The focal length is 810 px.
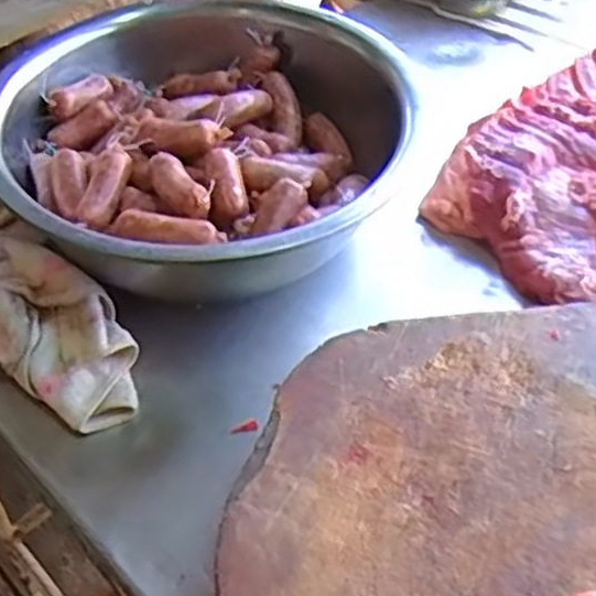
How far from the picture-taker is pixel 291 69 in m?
0.851

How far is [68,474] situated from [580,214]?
484 millimetres

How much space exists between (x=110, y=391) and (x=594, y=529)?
334mm

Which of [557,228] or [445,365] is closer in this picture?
[445,365]

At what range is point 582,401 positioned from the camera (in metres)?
0.524

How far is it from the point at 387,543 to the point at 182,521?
0.161 metres

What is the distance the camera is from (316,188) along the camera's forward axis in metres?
0.708

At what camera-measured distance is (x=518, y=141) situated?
0.774m

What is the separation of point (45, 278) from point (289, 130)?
281 mm

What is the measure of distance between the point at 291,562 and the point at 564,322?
253 mm

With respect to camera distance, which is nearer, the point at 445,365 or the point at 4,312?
the point at 445,365

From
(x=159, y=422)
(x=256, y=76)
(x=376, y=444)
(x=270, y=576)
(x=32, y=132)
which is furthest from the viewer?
(x=256, y=76)

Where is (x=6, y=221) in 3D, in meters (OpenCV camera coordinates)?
(-0.264, -0.069, 0.699)

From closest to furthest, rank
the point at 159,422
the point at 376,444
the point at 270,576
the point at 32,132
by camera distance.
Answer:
the point at 270,576, the point at 376,444, the point at 159,422, the point at 32,132

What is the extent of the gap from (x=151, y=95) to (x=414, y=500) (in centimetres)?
52.0

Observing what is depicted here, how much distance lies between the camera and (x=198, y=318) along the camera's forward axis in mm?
676

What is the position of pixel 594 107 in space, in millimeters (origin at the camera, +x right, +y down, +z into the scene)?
(274, -180, 815)

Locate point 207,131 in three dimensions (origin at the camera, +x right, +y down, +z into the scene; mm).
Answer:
(-79, -143, 691)

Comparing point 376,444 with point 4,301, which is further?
point 4,301

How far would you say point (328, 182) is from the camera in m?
0.716

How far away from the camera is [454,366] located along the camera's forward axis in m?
0.538

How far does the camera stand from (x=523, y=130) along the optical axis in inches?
31.12

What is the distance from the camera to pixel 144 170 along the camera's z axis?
0.672 meters
